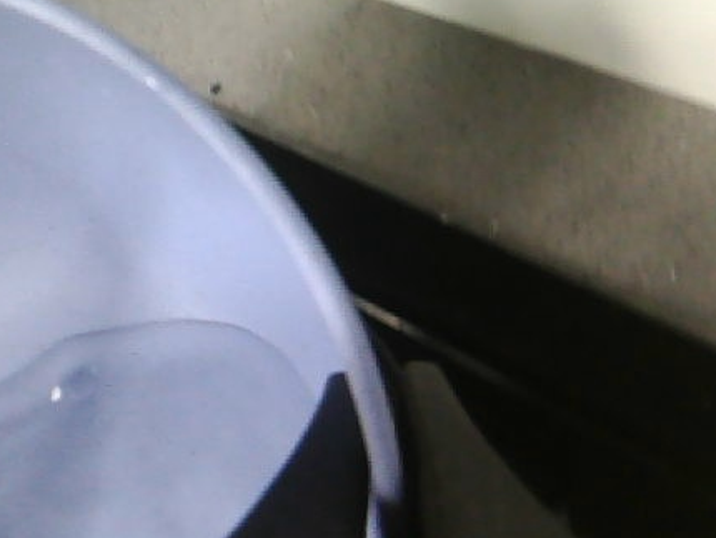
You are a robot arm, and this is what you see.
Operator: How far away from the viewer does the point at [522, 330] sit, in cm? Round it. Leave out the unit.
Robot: 34
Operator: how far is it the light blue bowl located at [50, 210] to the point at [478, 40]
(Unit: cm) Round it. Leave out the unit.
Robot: 31
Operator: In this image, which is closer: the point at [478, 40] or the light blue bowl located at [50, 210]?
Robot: light blue bowl located at [50, 210]
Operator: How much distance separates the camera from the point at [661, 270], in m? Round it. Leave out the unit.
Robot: 0.34
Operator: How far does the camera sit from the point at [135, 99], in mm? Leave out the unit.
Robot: 128
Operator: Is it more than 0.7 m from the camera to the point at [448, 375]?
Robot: nope
